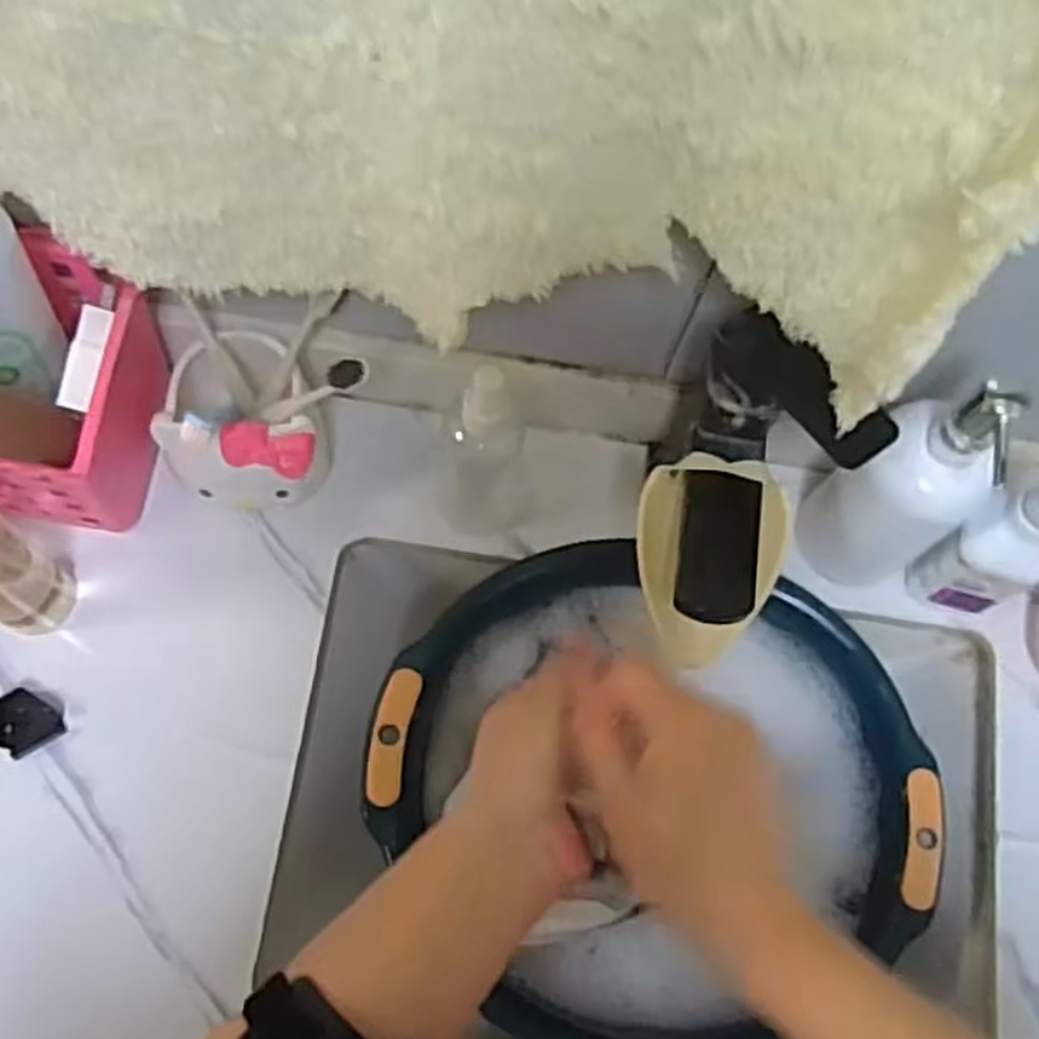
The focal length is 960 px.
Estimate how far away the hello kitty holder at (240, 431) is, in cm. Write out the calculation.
Opposite edges: (244, 328), (244, 511)
Real span: about 11.6 cm
Span in pixels = 511 - 328 = 183 px
Distance from the camera = focal length * real span / span in pixels = 960 * 11.6 / 183 = 60.9 cm
